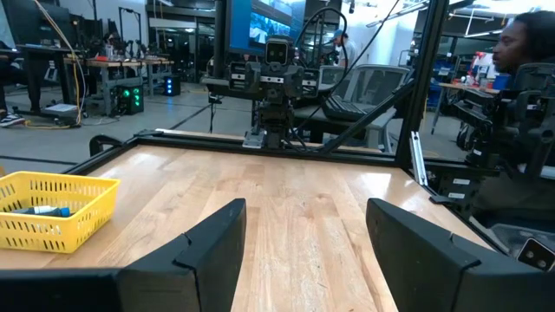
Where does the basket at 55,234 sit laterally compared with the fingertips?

27.0 cm left

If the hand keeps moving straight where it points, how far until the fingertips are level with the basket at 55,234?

~17.4 cm

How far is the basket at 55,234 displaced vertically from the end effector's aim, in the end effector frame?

13.6 cm down

